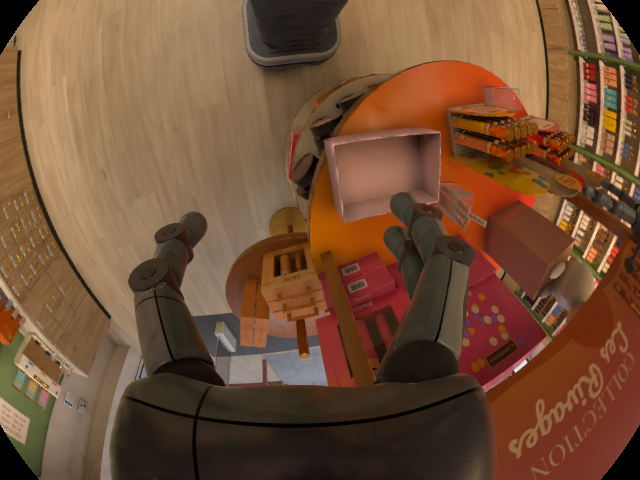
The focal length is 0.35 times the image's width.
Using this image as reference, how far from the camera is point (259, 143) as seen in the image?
1.237m

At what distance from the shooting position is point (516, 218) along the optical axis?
473 millimetres

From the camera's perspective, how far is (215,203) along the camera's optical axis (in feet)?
4.555

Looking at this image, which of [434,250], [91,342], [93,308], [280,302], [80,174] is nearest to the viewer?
[434,250]

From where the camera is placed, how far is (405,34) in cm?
93.5

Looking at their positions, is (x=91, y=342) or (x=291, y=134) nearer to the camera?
(x=291, y=134)

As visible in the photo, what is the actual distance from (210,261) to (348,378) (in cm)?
159.2

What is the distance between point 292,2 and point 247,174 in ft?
3.524

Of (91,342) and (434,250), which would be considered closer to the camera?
(434,250)

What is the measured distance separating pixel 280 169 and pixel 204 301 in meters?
1.408

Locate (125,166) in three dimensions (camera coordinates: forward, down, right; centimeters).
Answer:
(108.9, -52.1, -137.8)

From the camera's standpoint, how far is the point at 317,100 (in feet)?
2.535

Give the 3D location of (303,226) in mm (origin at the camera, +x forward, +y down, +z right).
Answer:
(1575, -96, -117)

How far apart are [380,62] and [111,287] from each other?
121.76 inches

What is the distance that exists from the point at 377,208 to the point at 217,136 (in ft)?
3.933

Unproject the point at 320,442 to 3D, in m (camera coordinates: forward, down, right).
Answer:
(0.021, 0.027, 0.000)

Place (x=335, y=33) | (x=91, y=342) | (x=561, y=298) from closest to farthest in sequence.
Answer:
(x=561, y=298) → (x=335, y=33) → (x=91, y=342)

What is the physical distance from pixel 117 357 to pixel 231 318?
2.211m

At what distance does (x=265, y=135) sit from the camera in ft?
3.995

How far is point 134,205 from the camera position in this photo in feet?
4.108

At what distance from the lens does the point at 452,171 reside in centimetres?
43.9

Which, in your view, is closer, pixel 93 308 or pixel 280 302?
pixel 280 302

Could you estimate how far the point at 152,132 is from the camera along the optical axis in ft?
3.393
